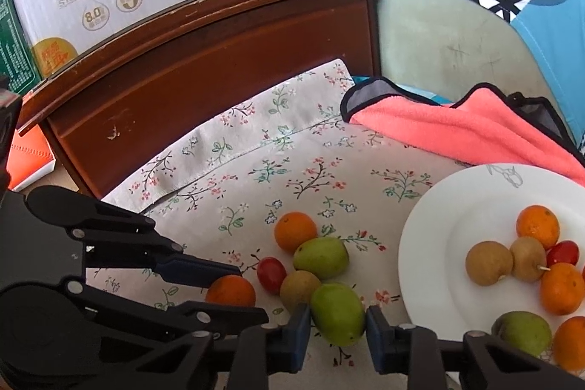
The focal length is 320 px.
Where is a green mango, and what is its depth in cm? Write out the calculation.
Position in the image: (324, 257)
Opposite edges: (293, 265), (347, 252)
Apparent span = √((347 − 293)² + (265 − 252)²) = 56 px
Physical span ≈ 3.6 cm
Distance = focal length × physical span ÷ apparent span = 320 × 3.6 ÷ 56 = 20.6 cm
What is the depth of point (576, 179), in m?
0.22
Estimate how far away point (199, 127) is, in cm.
31.8
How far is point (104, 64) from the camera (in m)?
0.21
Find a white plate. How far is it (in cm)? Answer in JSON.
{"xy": [476, 204], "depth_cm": 22.5}
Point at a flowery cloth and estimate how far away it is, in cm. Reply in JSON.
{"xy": [282, 152], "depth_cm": 32.2}
